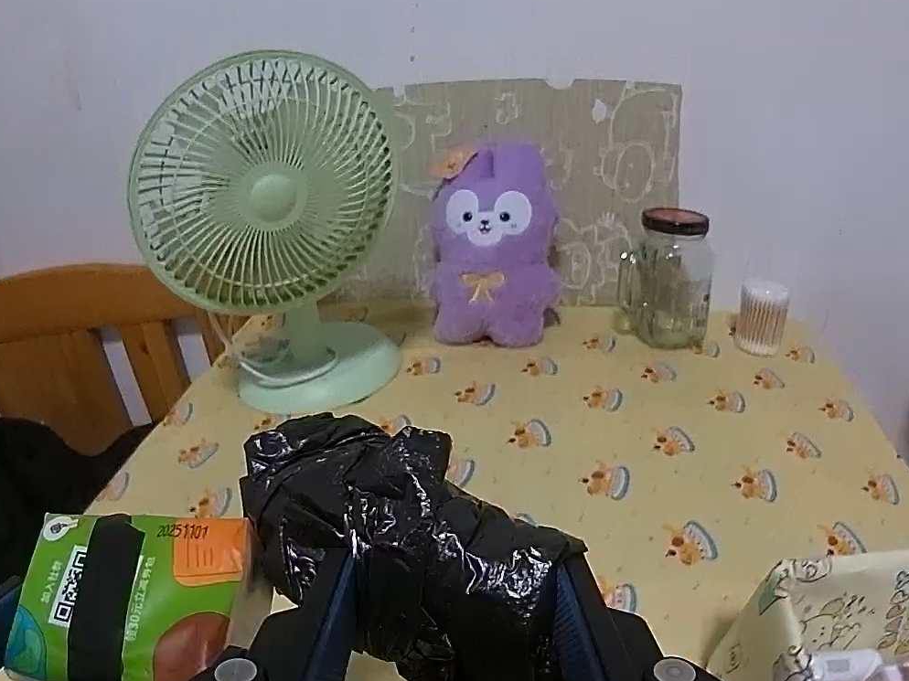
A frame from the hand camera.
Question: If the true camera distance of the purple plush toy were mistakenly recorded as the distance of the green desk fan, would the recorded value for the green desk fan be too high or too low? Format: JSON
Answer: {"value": "too high"}

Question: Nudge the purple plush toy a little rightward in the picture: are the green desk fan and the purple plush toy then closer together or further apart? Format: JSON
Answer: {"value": "further apart"}

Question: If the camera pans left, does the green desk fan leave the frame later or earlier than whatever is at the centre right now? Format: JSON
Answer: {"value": "later"}

